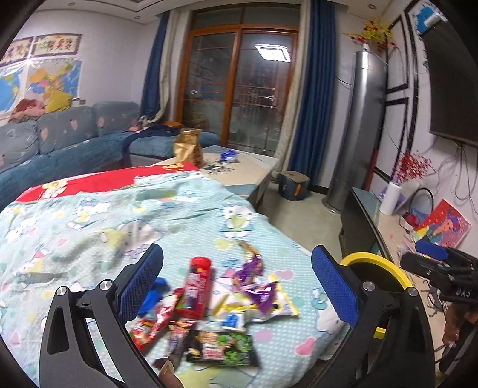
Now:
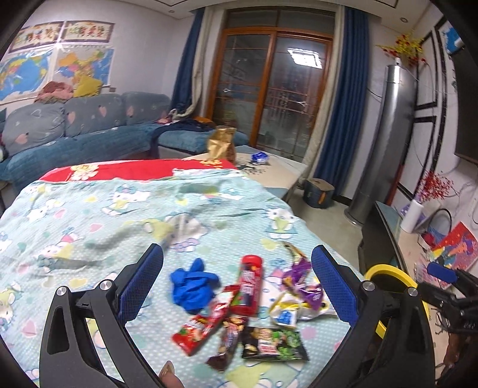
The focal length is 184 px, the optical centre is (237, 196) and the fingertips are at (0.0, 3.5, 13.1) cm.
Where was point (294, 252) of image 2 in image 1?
[247, 250]
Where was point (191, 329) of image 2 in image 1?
[137, 332]
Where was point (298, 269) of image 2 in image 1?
[247, 269]
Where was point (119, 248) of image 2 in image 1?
[80, 259]
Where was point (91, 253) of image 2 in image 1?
[57, 266]
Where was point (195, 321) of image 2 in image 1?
[140, 324]
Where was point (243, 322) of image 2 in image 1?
[190, 326]
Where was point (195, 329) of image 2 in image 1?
[140, 332]
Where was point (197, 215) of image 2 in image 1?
[151, 221]
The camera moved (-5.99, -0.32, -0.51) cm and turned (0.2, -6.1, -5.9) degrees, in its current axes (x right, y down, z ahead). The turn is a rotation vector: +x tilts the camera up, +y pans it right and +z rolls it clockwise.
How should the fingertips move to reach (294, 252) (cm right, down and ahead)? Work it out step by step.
Match in image 1: (247, 250)
Lens distortion: too large to triangulate
Depth ≈ 29.1 cm
Right of the camera ≈ 9.6 cm
Down from the camera ≈ 9.6 cm
Offset = (right, down, depth) − fingertips = (9.6, 9.6, 29.1) − (0.0, 3.5, 13.1) = (9.6, 6.1, 16.0) cm
Between the fingers? no
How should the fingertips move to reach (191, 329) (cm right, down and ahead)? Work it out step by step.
Match in image 1: (137, 332)
Lens distortion: too large to triangulate
Depth ≈ 15.2 cm
Right of the camera ≈ -4.9 cm
Down from the camera ≈ 14.2 cm
Offset = (right, down, depth) − fingertips = (-4.9, 14.2, 15.2) − (0.0, 3.5, 13.1) = (-4.9, 10.7, 2.1) cm
Between the fingers? no
